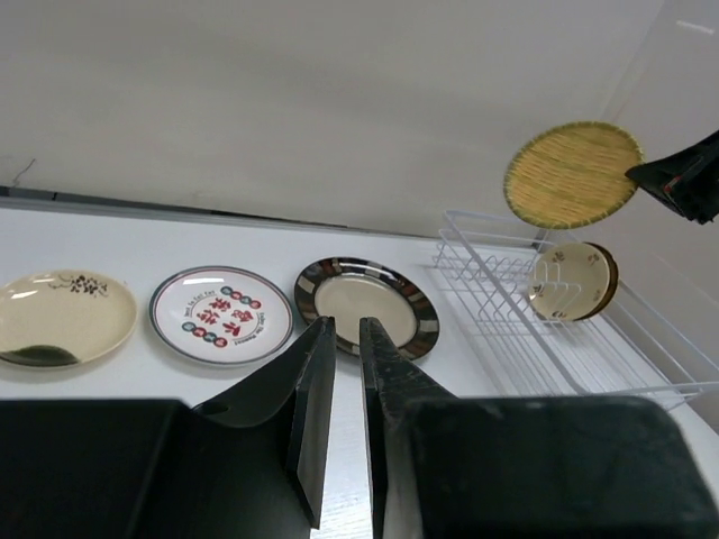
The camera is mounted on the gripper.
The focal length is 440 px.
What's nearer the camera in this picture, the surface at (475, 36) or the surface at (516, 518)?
Closer: the surface at (516, 518)
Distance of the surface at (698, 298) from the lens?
I'd say 30.8 inches.
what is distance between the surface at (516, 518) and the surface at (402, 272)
It comes to 30.1 inches.
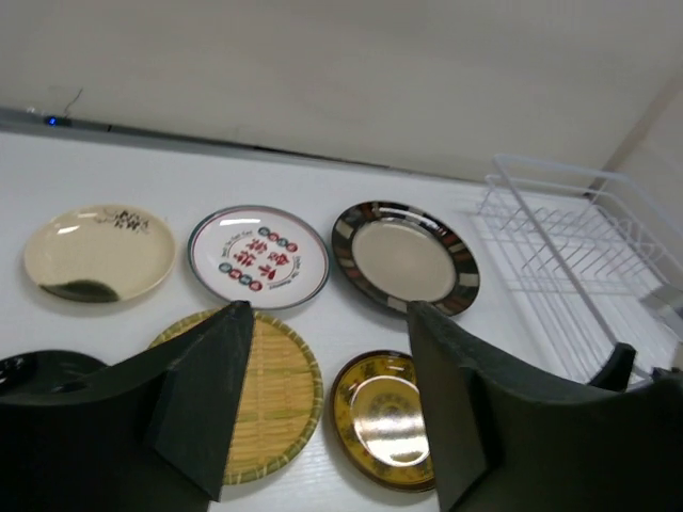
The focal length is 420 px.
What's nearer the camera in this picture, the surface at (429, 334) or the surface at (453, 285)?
Closer: the surface at (429, 334)
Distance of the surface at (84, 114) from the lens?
I'd say 24.3 inches.
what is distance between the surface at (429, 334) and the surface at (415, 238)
It comes to 21.3 inches.
